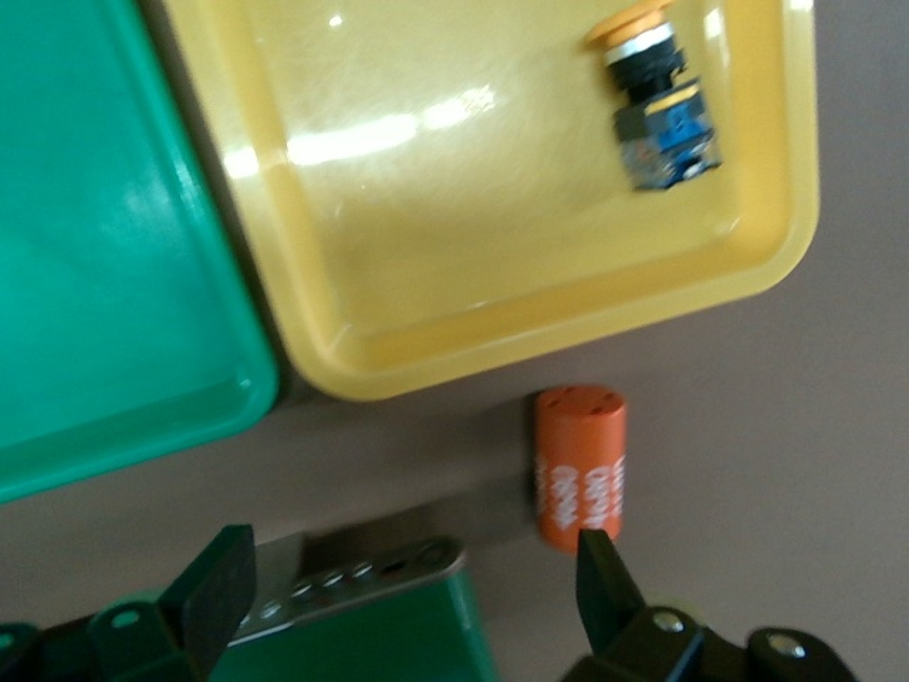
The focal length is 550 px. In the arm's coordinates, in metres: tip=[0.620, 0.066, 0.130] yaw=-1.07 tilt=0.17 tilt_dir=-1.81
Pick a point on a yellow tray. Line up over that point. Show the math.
Yellow tray: pixel (446, 223)
Going straight down, the gripper lands at: (402, 397)
Offset right in the picture: about 0.025 m
Offset up in the picture: about 0.091 m
Picture right, in the arm's axes = (cos(yaw), sin(yaw)) = (cos(-1.07), sin(-1.07)) = (0.480, -0.877)
Picture up, in the arm's axes = (-sin(yaw), cos(yaw)) = (0.877, 0.480)
Move = offset right * picture right + offset up * picture up = 0.025 * (0.480, -0.877) + 0.091 * (0.877, 0.480) = (0.092, 0.022) m
Target = tip + move = (0.620, 0.066) + (0.092, 0.022) = (0.712, 0.088) m
Distance to move = sqrt(0.092^2 + 0.022^2) = 0.095 m
Lined up before moving (within 0.02 m)? 0.095 >= 0.02, so no
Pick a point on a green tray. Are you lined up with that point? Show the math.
Green tray: pixel (137, 358)
Going straight down, the gripper lands at: (402, 397)
Offset right in the picture: about -0.130 m
Offset up in the picture: about 0.030 m
Picture right, in the arm's axes = (cos(yaw), sin(yaw)) = (cos(-1.07), sin(-1.07)) = (0.480, -0.877)
Picture up, in the arm's axes = (-sin(yaw), cos(yaw)) = (0.877, 0.480)
Move = offset right * picture right + offset up * picture up = -0.130 * (0.480, -0.877) + 0.030 * (0.877, 0.480) = (-0.036, 0.128) m
Target = tip + move = (0.620, 0.066) + (-0.036, 0.128) = (0.584, 0.194) m
Distance to move = sqrt((-0.036)^2 + 0.128^2) = 0.133 m
Lined up (within 0.02 m)? 0.133 >= 0.02, so no
